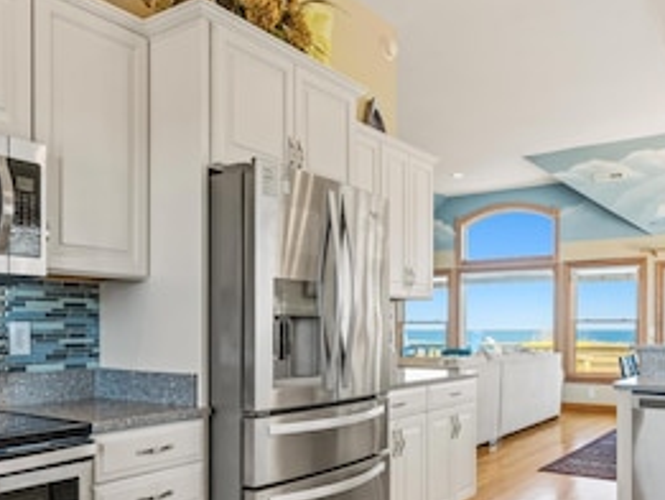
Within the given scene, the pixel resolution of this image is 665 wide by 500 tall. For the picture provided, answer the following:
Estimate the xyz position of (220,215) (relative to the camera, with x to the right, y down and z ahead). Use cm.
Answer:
(-39, -11, 247)

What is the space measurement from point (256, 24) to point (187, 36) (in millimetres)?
406

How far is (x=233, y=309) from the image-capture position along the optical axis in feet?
7.88

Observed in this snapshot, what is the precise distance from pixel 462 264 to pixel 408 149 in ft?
22.6

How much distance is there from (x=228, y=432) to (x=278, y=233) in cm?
71

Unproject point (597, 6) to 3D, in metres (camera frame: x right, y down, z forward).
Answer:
(1.70, -1.53, 4.69)

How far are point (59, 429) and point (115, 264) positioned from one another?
747mm

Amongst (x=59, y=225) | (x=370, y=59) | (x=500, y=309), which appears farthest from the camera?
(x=500, y=309)

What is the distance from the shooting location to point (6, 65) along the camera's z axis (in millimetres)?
2221

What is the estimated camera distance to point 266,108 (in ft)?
9.25

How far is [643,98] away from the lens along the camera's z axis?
6585mm

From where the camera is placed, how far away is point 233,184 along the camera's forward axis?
245cm

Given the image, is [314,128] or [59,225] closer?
[59,225]

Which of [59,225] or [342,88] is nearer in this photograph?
[59,225]

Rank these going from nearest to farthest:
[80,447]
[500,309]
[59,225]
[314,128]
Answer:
[80,447]
[59,225]
[314,128]
[500,309]

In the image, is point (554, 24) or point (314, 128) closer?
point (314, 128)

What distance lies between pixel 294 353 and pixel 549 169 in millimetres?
7317

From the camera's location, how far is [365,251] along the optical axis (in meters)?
2.86

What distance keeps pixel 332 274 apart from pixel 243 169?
1.71ft

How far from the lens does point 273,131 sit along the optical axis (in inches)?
112

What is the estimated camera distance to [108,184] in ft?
8.17

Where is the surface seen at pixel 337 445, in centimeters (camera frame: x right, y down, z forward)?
(2, 76, 263)

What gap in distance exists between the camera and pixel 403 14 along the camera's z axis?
4.69 metres
